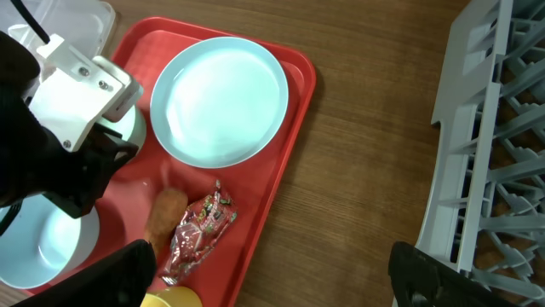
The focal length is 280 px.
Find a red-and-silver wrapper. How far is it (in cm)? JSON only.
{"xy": [201, 225], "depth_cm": 32.3}
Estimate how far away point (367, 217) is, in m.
0.319
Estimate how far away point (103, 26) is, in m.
0.433
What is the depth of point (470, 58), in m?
0.289
